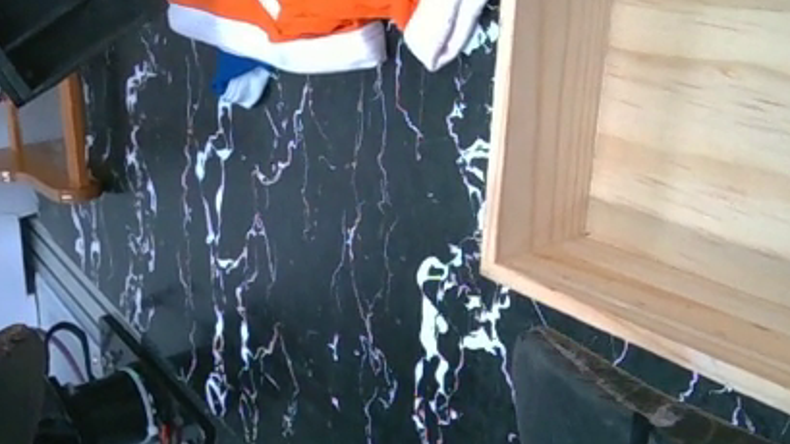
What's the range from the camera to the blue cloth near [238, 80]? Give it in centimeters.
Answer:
46.5cm
